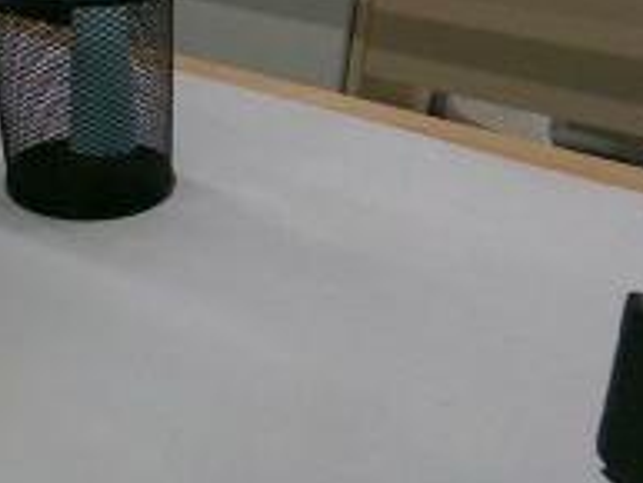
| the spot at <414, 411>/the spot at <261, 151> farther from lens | the spot at <261, 151> |
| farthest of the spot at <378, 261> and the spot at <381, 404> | the spot at <378, 261> |
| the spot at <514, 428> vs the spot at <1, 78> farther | the spot at <1, 78> |
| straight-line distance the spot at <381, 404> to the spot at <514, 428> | 1.6 inches |
